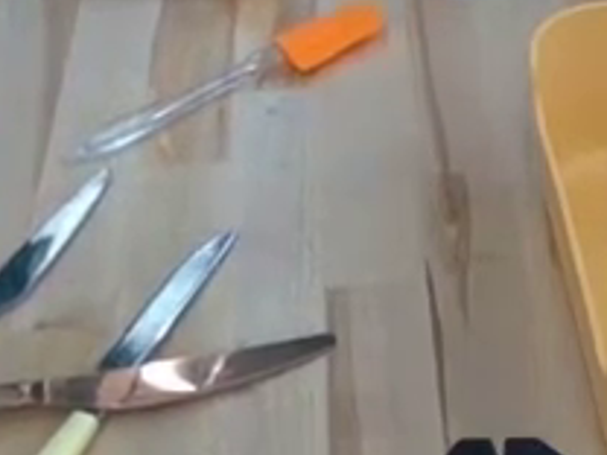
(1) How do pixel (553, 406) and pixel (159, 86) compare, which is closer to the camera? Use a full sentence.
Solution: Between pixel (553, 406) and pixel (159, 86), the one that comes first in depth is pixel (553, 406).
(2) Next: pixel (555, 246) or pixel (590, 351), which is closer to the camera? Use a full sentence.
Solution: Weighing pixel (555, 246) against pixel (590, 351) for camera distance, the nearer is pixel (590, 351).
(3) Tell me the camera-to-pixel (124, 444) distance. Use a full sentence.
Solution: The distance from the camera to pixel (124, 444) is 361 mm.
